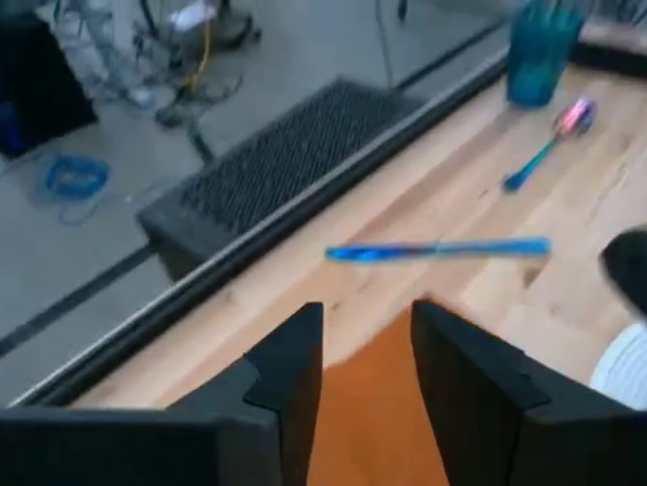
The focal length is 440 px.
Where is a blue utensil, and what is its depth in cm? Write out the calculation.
Position in the image: (520, 247)
Endpoints: (326, 255), (550, 246)
Apparent size = sqrt((550 - 326)^2 + (255 - 246)^2) = 224 px
Physical size: about 22.8 cm
Distance from the camera = focal length * physical size / apparent size = 440 * 22.8 / 224 = 44.8 cm
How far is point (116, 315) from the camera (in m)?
1.355
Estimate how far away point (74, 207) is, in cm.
175.1
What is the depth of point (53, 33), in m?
1.912
